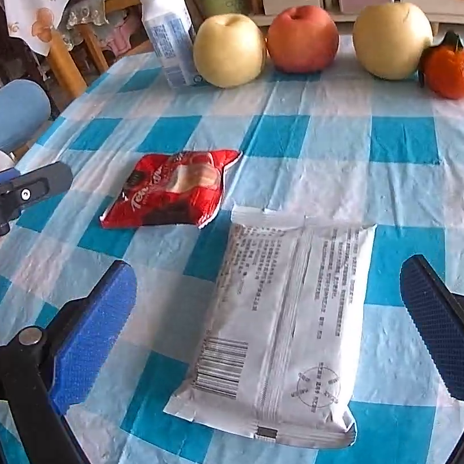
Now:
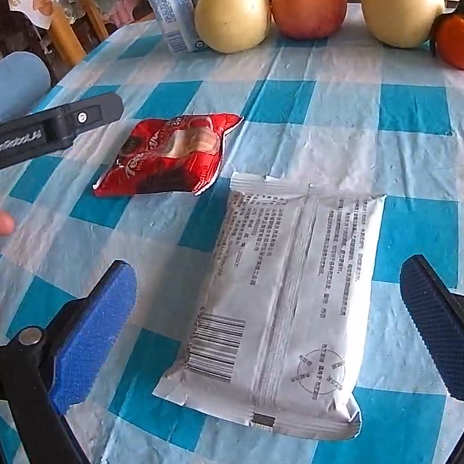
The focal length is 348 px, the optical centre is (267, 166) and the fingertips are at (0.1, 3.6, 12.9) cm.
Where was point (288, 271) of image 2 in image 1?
[287, 297]
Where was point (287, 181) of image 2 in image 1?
[284, 213]
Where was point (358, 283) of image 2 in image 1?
[351, 306]
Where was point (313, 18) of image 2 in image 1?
[307, 53]
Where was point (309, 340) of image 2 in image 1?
[307, 359]
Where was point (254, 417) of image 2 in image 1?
[257, 430]
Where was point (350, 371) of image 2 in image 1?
[345, 386]
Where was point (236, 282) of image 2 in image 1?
[239, 308]
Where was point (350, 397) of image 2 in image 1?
[346, 410]
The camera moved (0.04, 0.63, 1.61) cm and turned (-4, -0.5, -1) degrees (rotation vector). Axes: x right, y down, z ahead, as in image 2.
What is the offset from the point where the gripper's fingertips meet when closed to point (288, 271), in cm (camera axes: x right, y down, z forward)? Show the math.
Same point in image 1: (287, 297)
Lens distortion: small
Without the rotation = (287, 297) rotated by (4, 0.5, 1) degrees = (288, 270)
Disparity in y = 270 − 271 = -1 px, too small to triangulate
Depth ≈ 16.1 cm
Right of the camera = (x − centre x) × depth ÷ focal length = (288 − 267) × 16.1 ÷ 348 = 1.0 cm
Down from the camera = (y − centre y) × depth ÷ focal length = (271 − 166) × 16.1 ÷ 348 = 4.9 cm
From the fingertips = (right, down, depth) − fingertips = (1.0, 4.9, 16.1) − (0.1, 3.6, 12.9) = (0.9, 1.3, 3.2) cm
Between the fingers? no
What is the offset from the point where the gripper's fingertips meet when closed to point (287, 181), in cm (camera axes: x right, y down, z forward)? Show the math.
Same point in image 1: (284, 213)
Lens distortion: small
Without the rotation = (284, 213) rotated by (4, 0.5, 1) degrees = (286, 189)
Disparity in y = 189 − 181 = 8 px, too small to triangulate
Depth ≈ 21.8 cm
Right of the camera = (x − centre x) × depth ÷ focal length = (287 − 267) × 21.8 ÷ 348 = 1.3 cm
Down from the camera = (y − centre y) × depth ÷ focal length = (181 − 166) × 21.8 ÷ 348 = 0.9 cm
From the fingertips = (right, down, depth) − fingertips = (1.3, 0.9, 21.8) − (0.1, 3.6, 12.9) = (1.2, -2.7, 8.9) cm
Between the fingers? no
